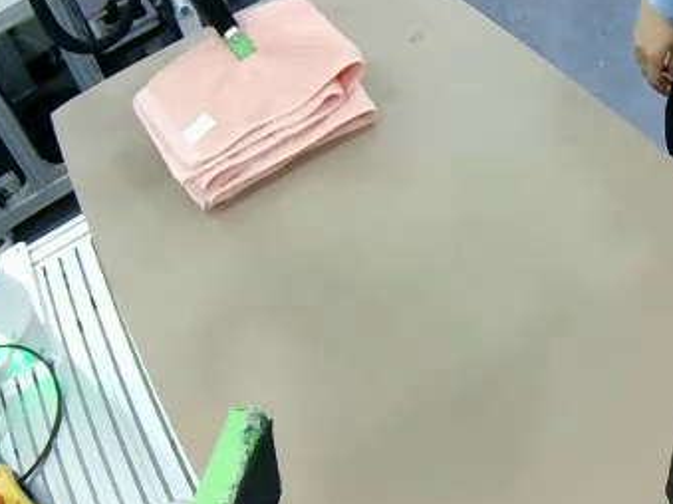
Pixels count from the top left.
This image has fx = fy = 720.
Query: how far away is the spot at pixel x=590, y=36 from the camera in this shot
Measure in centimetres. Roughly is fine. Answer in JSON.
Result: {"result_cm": 221}
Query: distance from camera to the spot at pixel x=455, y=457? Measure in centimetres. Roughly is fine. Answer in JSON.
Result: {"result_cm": 58}
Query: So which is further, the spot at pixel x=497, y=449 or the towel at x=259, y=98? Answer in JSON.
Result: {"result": "towel at x=259, y=98"}
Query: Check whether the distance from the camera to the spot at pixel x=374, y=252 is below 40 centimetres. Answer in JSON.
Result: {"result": false}
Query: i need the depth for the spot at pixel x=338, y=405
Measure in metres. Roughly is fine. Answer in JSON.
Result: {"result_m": 0.64}
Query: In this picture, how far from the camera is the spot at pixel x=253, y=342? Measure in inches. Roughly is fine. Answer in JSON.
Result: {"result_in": 28}
